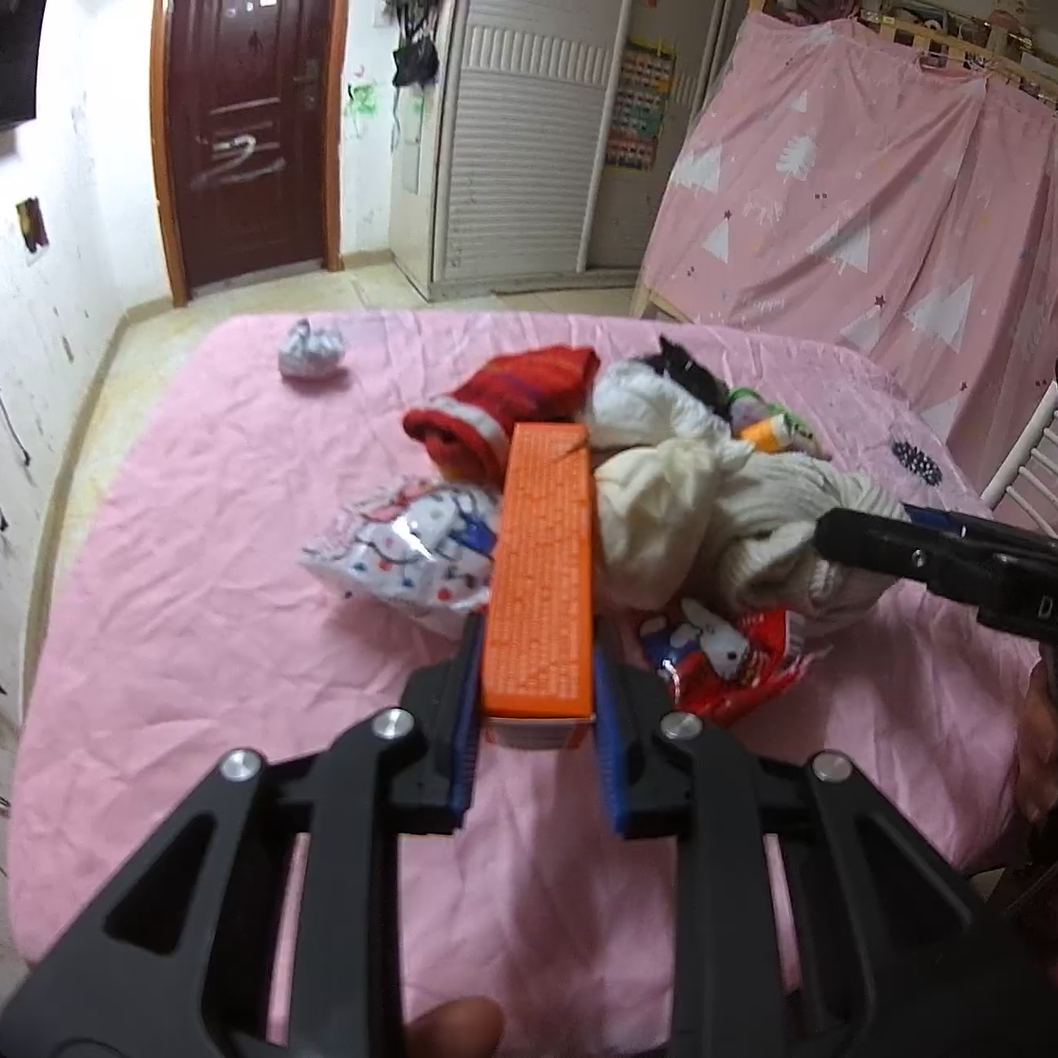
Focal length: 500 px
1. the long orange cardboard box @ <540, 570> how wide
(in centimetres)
My estimate is 2.4 cm.
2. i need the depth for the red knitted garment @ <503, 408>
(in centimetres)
Roughly 16.8 cm from the viewpoint.
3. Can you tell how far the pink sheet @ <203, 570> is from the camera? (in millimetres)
Roughly 165 mm.
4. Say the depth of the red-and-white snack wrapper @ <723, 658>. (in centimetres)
Approximately 14.1 cm.
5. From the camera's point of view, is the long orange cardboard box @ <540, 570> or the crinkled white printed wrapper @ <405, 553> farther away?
Looks like the crinkled white printed wrapper.
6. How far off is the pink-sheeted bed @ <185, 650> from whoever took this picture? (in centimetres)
That's 14.3 cm.
